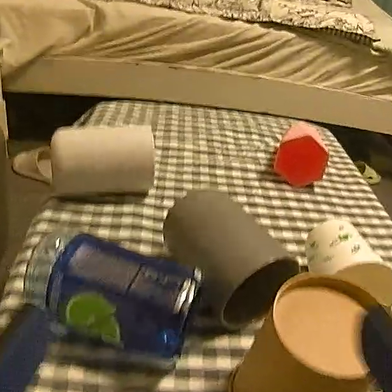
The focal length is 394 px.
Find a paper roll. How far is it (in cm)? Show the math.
Position in the image: (103, 159)
Edge pixels: (50, 162), (154, 158)
Apparent span = √((154 - 50)² + (162 - 158)²) = 104 px
True span ≈ 10.2 cm
Depth = focal length · true span / apparent span = 394 · 10.2 / 104 = 38.6 cm
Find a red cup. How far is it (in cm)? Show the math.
Position in the image: (299, 154)
Edge pixels: (278, 146), (327, 166)
Apparent span = √((327 - 278)² + (166 - 146)²) = 53 px
True span ≈ 6.4 cm
Depth = focal length · true span / apparent span = 394 · 6.4 / 53 = 47.6 cm
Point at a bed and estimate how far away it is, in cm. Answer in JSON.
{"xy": [205, 30], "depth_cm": 125.3}
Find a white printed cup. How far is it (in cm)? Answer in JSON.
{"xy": [348, 255], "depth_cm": 27.5}
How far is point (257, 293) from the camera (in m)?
0.30
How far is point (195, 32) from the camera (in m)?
1.26
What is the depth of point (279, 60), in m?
1.31
